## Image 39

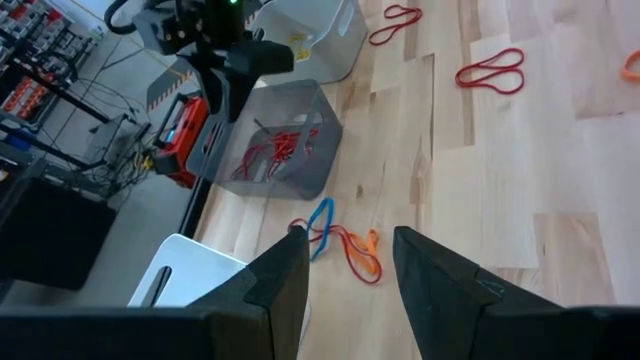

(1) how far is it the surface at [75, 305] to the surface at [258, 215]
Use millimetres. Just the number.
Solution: 2481
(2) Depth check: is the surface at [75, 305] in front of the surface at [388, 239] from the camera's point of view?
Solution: no
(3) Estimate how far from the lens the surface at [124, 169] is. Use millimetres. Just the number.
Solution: 2831
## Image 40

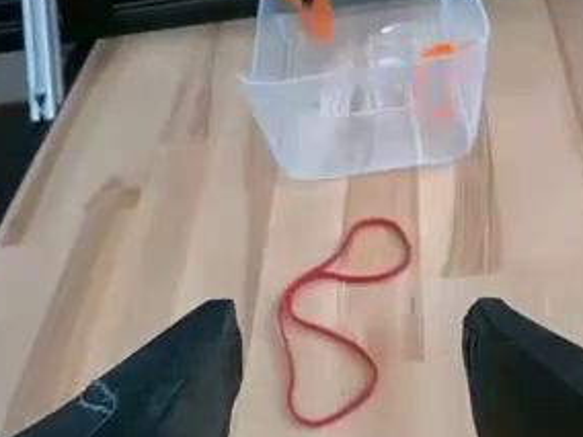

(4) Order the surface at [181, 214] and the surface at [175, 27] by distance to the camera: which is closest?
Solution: surface at [181, 214]
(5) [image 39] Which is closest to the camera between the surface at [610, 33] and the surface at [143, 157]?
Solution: surface at [610, 33]
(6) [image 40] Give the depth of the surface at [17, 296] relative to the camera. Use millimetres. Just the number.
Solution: 396
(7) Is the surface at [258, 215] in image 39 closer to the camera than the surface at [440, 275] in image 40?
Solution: no
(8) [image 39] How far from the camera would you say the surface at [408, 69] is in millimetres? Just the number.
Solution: 439
